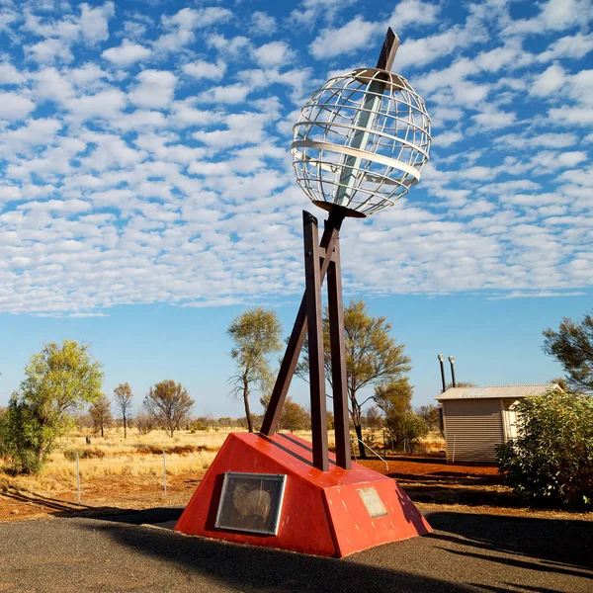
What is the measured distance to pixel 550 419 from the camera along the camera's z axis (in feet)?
39.2

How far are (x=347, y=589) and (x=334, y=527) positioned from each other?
1341mm

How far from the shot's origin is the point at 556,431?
11.8 meters

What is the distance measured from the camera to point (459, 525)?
9.20 m

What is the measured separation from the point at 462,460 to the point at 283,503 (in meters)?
16.9

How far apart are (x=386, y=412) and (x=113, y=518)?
67.6 feet

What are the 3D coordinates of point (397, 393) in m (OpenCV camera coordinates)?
(4.71, 4.52, 28.19)

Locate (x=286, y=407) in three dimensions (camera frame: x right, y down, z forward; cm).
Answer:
(-82, 882, 4809)

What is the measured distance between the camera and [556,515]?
10.7 metres

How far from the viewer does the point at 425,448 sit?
30859 mm

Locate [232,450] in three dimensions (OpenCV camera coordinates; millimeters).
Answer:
(-846, 2039, 8047)

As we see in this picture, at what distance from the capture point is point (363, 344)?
85.5 feet

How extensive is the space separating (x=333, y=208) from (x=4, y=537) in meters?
6.52

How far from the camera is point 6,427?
18.8 metres

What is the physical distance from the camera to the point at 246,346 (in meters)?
30.3

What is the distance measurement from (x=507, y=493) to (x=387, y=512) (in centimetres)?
741

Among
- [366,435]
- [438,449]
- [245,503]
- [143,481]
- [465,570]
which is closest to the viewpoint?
[465,570]

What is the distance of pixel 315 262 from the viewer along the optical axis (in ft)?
26.8

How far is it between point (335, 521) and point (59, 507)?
8606 millimetres

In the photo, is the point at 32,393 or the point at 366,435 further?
the point at 366,435

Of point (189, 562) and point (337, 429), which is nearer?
point (189, 562)

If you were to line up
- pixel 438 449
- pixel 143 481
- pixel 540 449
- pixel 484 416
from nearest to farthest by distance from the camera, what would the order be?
pixel 540 449 < pixel 143 481 < pixel 484 416 < pixel 438 449

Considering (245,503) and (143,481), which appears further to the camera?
(143,481)
